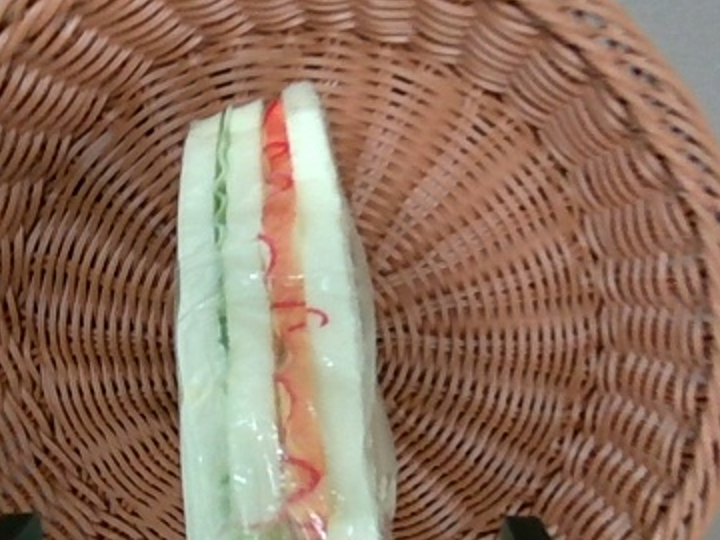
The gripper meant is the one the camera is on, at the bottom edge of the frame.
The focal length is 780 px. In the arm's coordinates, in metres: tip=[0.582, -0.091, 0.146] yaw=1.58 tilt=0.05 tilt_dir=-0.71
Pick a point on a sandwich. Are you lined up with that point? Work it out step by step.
Sandwich: at (275, 369)
Spot straight below the gripper: (286, 479)
Gap right in the image ≈ -0.004 m
Gap up in the image ≈ 0.021 m
Image right, in the arm's axes = (cos(yaw), sin(yaw)) = (cos(1.58), sin(1.58)) = (-0.009, 1.000)
Image up, in the arm's axes = (-sin(yaw), cos(yaw)) = (-1.000, -0.009)
Move = gap right × image right + gap up × image up = -0.004 × (-0.009, 1.000) + 0.021 × (-1.000, -0.009) = (-0.021, -0.004) m
New position = tip + move = (0.582, -0.091) + (-0.021, -0.004) = (0.561, -0.095) m
Length of the move = √((-0.021)² + (-0.004)²) = 0.021 m
Lined up (within 0.02 m)? 0.021 ≥ 0.02, so no
